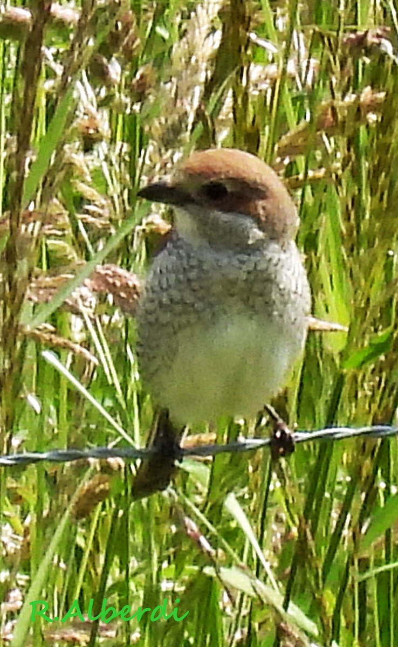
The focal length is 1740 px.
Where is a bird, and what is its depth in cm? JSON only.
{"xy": [219, 297], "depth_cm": 48.1}
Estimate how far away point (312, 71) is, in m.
0.45
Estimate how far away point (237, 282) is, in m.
0.48
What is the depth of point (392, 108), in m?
0.40
